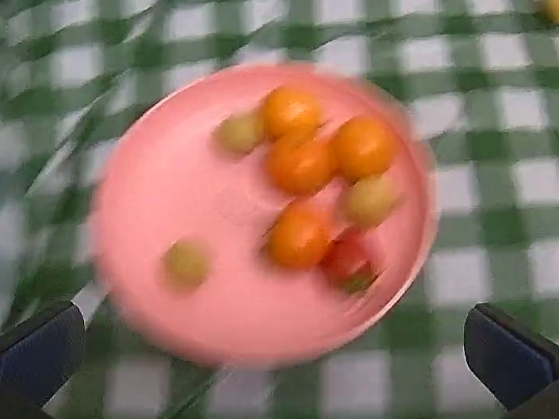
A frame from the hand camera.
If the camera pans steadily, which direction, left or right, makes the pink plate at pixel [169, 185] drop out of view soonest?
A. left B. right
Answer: B. right
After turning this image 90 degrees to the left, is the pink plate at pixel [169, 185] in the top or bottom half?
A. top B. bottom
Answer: B. bottom
